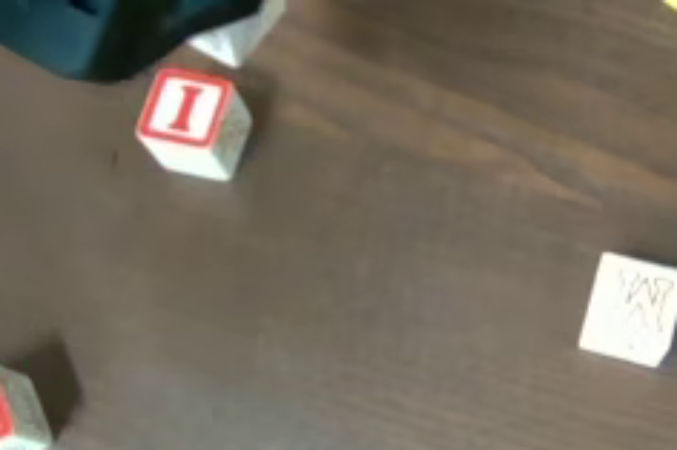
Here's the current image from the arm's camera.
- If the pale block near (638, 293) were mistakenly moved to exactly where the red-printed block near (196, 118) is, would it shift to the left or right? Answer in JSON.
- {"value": "left"}
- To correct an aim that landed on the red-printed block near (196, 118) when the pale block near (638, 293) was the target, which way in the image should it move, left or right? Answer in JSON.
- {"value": "right"}
